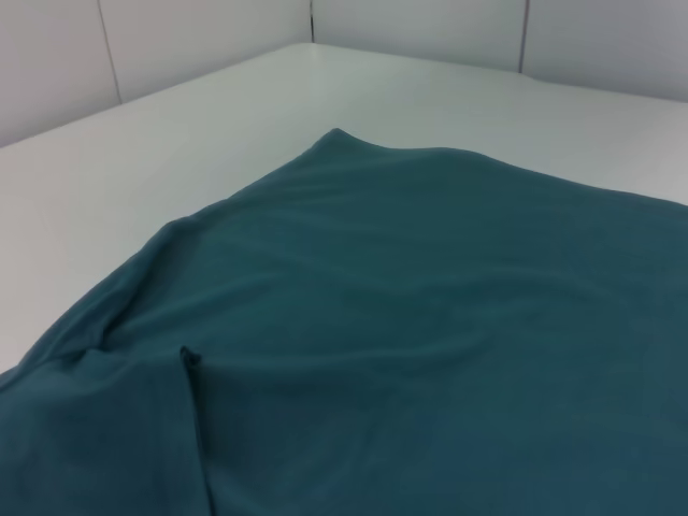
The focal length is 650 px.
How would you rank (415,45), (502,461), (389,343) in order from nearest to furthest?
(502,461)
(389,343)
(415,45)

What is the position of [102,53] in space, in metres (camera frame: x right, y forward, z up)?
(-0.316, 0.838, 0.265)

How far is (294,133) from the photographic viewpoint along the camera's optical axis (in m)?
0.75

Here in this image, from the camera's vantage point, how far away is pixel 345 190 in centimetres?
61.0

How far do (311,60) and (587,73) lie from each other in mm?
406

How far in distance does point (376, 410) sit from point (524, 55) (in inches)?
26.51

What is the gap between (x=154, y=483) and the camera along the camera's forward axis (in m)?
0.32

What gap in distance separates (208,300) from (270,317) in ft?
0.17

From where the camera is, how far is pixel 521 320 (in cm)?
43.4

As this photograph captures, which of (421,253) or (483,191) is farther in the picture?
(483,191)

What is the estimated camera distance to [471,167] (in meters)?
0.63

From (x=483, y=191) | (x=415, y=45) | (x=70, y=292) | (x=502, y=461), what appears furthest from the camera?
(x=415, y=45)

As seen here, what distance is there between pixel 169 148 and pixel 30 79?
20.3 centimetres

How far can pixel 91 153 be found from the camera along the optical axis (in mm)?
726

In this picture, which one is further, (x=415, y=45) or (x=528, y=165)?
(x=415, y=45)

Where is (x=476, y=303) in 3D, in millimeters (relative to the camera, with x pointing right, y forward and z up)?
(88, 452, -30)

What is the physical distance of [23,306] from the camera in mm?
477

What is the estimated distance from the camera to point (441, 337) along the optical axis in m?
0.42

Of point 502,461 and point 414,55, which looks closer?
point 502,461

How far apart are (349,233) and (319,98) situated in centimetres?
36.8

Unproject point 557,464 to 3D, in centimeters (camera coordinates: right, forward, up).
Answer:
(10.5, 33.2, -10.3)

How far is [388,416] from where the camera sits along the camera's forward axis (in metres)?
0.36

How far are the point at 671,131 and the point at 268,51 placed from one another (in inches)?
24.85
